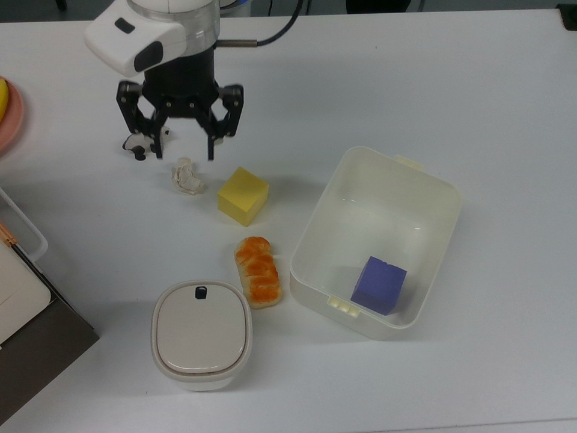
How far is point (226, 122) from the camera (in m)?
0.623
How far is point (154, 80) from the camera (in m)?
0.549
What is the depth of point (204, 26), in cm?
49.8
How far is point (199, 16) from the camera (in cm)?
48.5
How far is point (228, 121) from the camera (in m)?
0.621
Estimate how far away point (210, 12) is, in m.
0.493
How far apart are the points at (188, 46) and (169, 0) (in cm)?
5.0
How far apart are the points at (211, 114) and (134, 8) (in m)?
0.170
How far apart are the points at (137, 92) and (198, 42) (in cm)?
12.0
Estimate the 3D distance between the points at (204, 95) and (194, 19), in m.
0.116
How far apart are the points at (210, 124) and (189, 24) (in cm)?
15.0
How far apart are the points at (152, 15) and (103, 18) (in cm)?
5.0
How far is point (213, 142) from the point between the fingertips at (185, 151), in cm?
4.6
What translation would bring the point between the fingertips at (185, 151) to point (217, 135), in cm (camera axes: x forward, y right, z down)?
-4.0, 4.4, -1.5
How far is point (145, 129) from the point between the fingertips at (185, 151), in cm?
6.3
